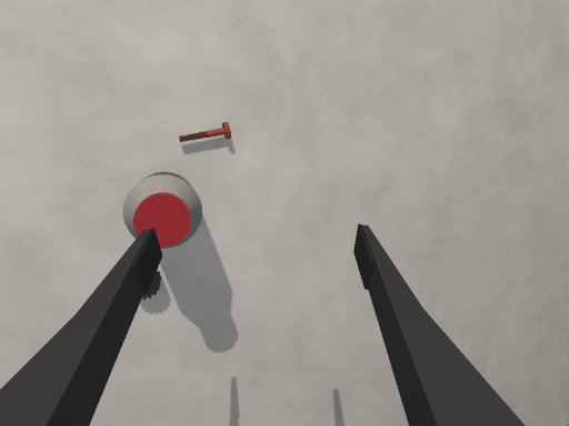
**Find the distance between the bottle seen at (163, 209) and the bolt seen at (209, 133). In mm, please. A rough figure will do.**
113 mm

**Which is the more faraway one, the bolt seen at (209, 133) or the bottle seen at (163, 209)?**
The bolt

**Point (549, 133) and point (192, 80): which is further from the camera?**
Point (549, 133)

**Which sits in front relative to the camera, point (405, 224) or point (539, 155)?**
Point (405, 224)

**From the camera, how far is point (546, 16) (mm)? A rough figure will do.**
387 mm

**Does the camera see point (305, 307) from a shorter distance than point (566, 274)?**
Yes

